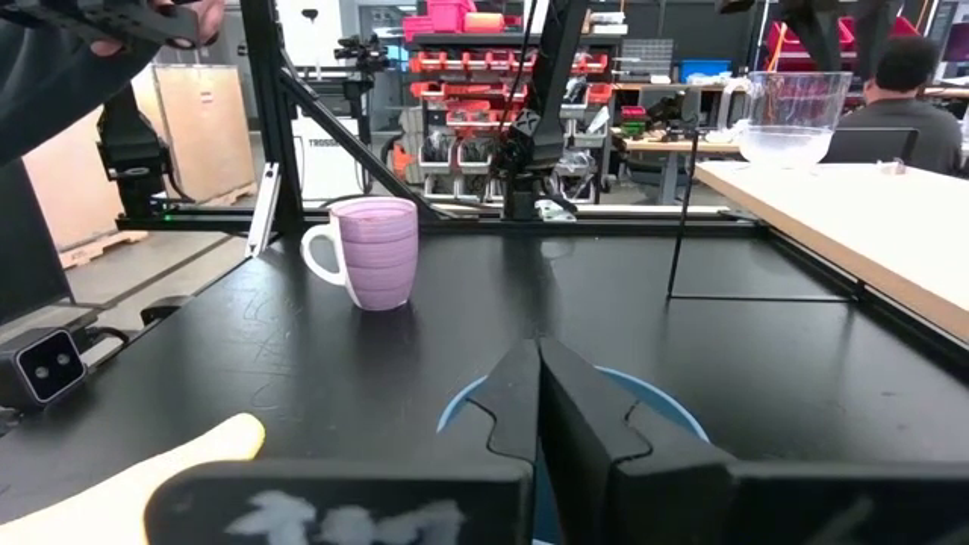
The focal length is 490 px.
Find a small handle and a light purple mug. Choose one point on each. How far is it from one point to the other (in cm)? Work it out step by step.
Small handle: pixel (327, 232), depth ~ 50.2 cm
Light purple mug: pixel (371, 227), depth ~ 47.4 cm
Difference across the image ~ 5.2 cm
Depth difference = 50.2 - 47.4 = 2.8 cm
Straight-line distance = sqrt(difference across the image**2 + depth difference**2) = sqrt(5.2**2 + 2.8**2) = 5.9 cm
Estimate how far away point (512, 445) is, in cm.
6.1
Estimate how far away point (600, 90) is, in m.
2.232
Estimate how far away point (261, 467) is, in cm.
3.5
